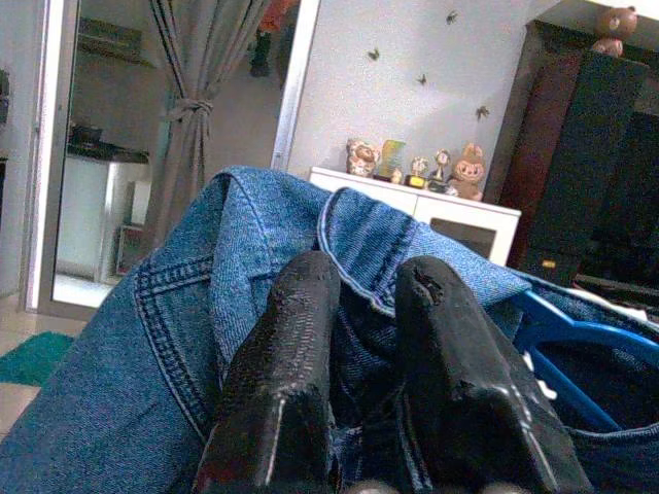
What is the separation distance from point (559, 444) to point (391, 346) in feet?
0.179

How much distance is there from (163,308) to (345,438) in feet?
0.215

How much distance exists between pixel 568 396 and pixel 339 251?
9.6cm

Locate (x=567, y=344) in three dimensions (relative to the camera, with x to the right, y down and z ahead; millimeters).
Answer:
(84, 35, 149)

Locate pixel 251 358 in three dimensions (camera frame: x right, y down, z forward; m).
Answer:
(-0.012, 0.017, 0.063)

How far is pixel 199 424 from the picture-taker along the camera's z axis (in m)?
0.114

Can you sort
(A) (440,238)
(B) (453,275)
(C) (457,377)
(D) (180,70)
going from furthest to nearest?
(D) (180,70) → (A) (440,238) → (B) (453,275) → (C) (457,377)

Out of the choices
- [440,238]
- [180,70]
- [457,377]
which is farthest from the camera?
[180,70]

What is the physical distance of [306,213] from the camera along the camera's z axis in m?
0.138

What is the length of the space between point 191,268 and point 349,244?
0.166 ft

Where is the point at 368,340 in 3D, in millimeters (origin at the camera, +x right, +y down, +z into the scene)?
(9, 25, 112)

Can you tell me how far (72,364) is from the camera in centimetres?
12.9

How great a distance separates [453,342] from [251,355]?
3.1 cm

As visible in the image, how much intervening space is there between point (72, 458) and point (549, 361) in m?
0.154

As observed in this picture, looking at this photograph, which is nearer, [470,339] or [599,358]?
[470,339]

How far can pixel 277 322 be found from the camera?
0.225 ft

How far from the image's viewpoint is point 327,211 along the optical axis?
0.134 metres

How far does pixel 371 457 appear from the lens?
0.099 m

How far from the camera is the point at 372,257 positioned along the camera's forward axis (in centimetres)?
12.7

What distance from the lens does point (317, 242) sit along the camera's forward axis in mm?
129

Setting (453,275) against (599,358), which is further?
(599,358)

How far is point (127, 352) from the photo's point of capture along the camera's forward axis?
12.3 centimetres

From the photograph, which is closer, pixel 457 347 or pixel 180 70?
pixel 457 347
